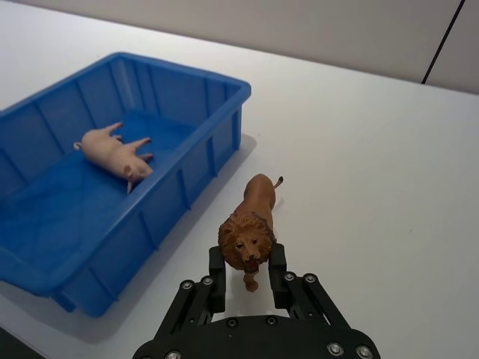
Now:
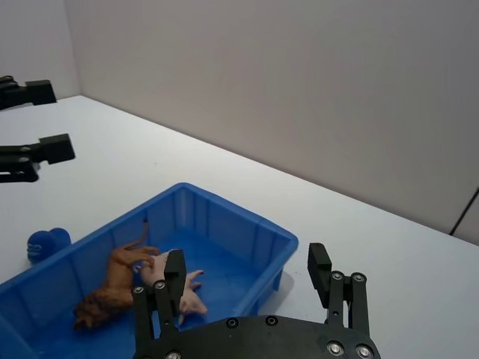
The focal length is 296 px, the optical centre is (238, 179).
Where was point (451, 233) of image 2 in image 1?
[423, 81]
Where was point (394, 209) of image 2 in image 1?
[363, 68]
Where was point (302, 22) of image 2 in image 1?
out of view
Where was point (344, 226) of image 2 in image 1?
[310, 89]
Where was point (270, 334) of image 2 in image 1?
on the gripper
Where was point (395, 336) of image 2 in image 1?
[362, 173]
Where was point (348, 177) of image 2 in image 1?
[312, 39]
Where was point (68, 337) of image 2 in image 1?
[13, 218]
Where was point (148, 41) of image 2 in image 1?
out of view
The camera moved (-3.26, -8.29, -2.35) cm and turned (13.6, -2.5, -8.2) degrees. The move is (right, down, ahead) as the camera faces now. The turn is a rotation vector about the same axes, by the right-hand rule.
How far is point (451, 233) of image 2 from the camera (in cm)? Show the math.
Same point in image 1: (423, 81)
Lens distortion: small
Corrected for the turn = (423, 81) rotated by (-13.6, 2.5, 8.2) degrees = (441, 180)
Parallax in y = 180 - 233 = -53 px
Pixels from centre = 180 - 179 = 1 px
Depth = (focal length * move down - pixels from centre * move ahead) / parallax = (296 * (-8.29) - 1 * (-2.35)) / (-53) = (-2453.84 - (-2.35)) / (-53) = -2451.49 / (-53) = 46.3 cm
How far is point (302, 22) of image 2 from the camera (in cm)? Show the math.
Same point in image 1: out of view, so can't triangulate
Estimated depth ≈ 45.4 cm
